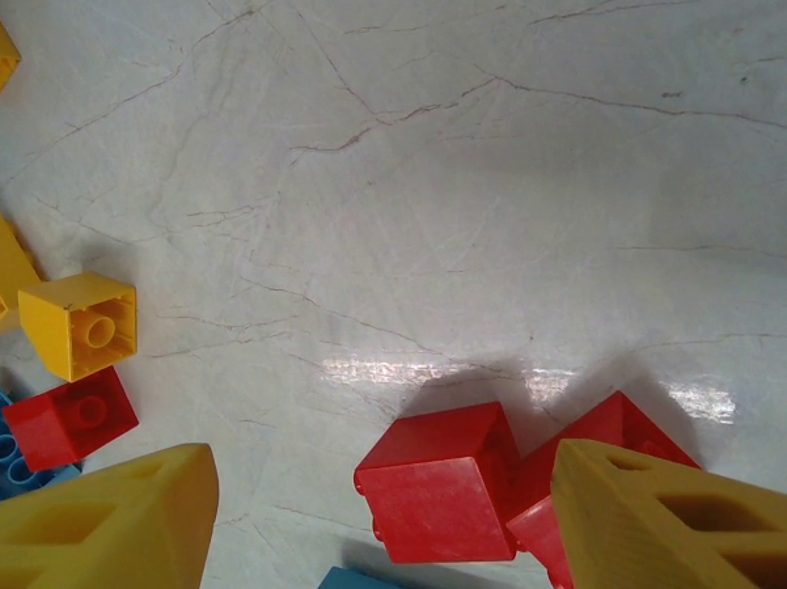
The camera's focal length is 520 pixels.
Input: If the camera were rotated 180 degrees about its viewing axis, would the red lego at (62, 424) appear to the right of the gripper?
Output: Yes.
Input: If the yellow brick at (80, 317) were pushed to the left in the image, would it end up nearer the photo's centre?
Output: No.
Input: Going from the bottom of the image toward the top, which do you get to later: the red lego at (62, 424) or the yellow brick at (80, 317)?
Output: The yellow brick.
